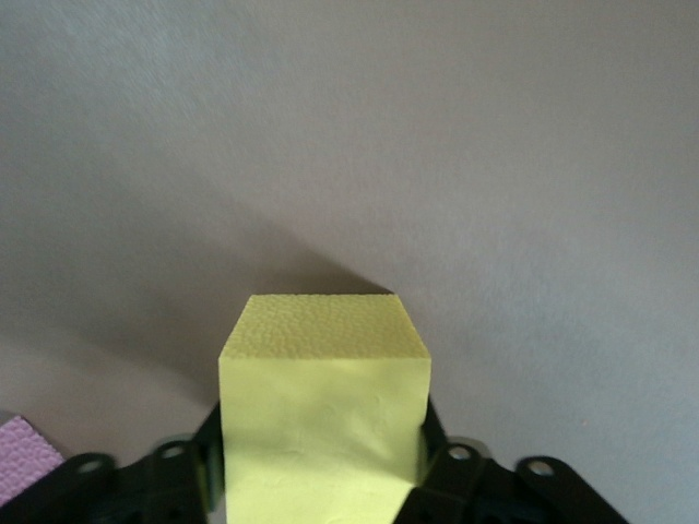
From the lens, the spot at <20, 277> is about 17 centimetres away.
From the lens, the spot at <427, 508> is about 9 centimetres away.
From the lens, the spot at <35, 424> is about 18 centimetres away.
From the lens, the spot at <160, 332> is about 18 centimetres away.
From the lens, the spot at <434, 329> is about 19 centimetres away.
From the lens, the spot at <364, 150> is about 17 centimetres away.
